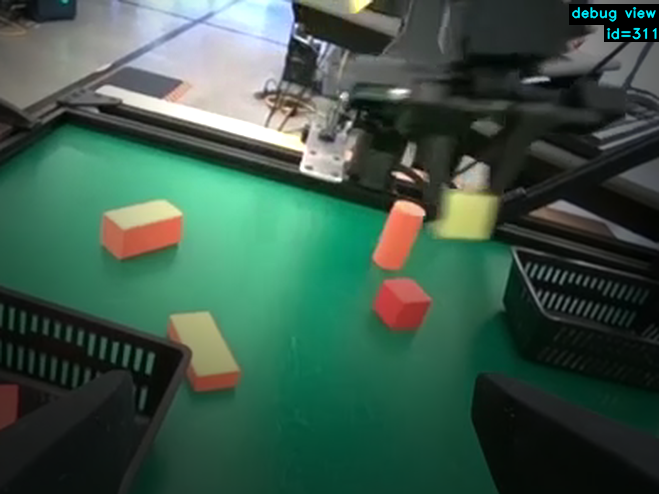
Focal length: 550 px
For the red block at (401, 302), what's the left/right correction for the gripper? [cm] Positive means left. -10.6
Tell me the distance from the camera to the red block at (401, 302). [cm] 42.9
